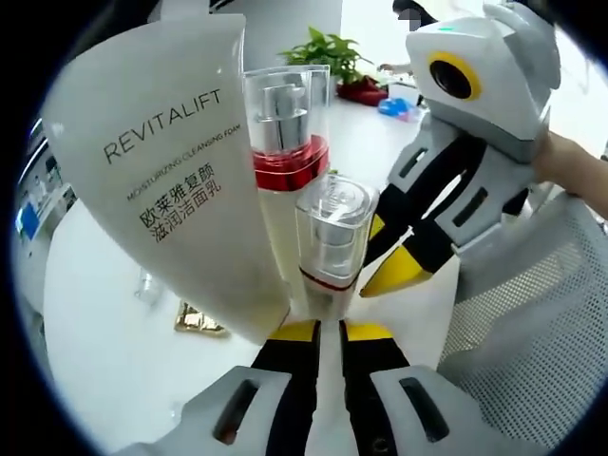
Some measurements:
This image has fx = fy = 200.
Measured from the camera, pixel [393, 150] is 0.386 meters away.
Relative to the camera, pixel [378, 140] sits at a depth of 0.423 meters.
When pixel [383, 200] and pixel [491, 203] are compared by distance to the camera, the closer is pixel [491, 203].
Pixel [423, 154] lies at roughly 0.112 meters from the camera.
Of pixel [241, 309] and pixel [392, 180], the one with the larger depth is pixel [392, 180].
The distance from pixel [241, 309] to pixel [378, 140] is 0.458 meters.
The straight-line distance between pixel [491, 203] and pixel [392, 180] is 0.066 meters.
